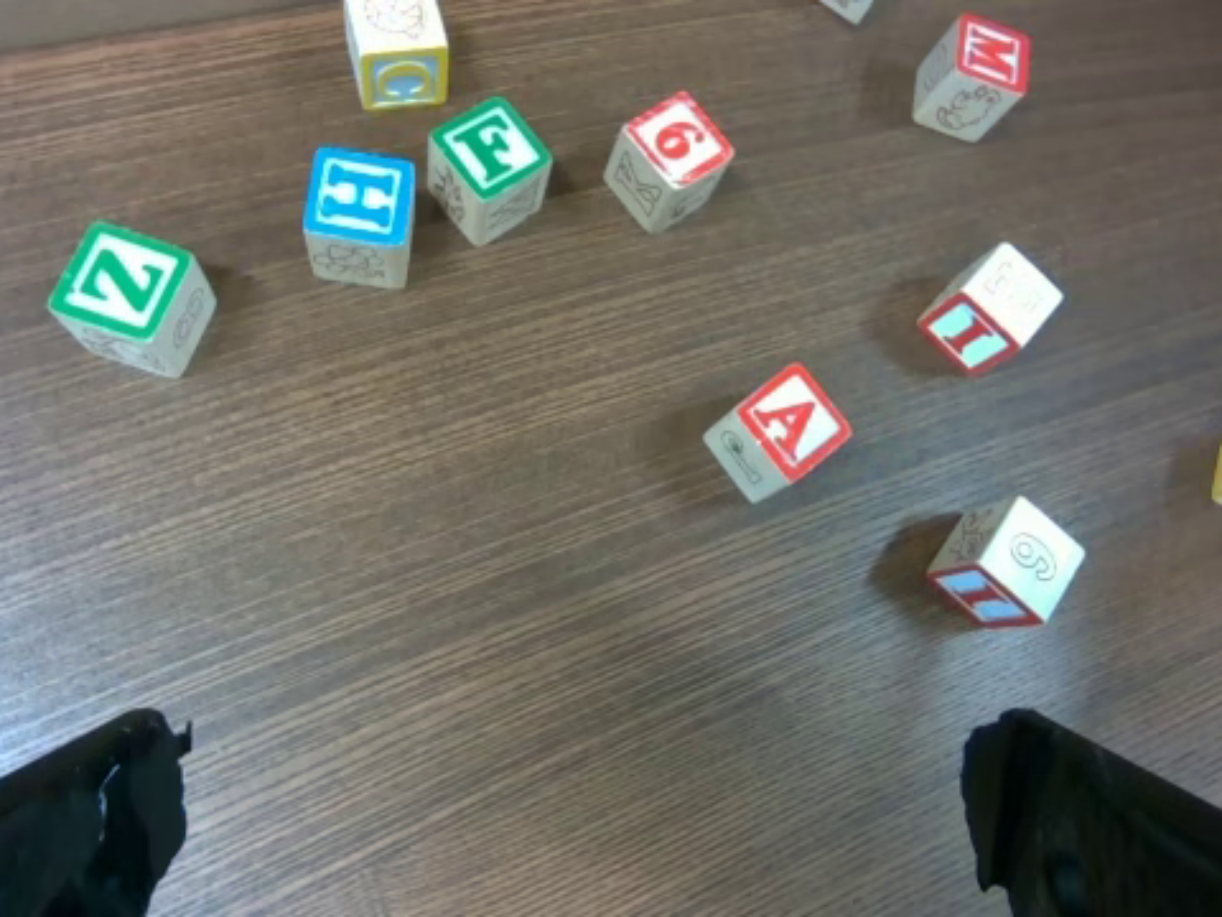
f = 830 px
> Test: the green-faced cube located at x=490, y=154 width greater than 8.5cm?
no
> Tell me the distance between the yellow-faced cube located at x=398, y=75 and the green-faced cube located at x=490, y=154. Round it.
~5cm
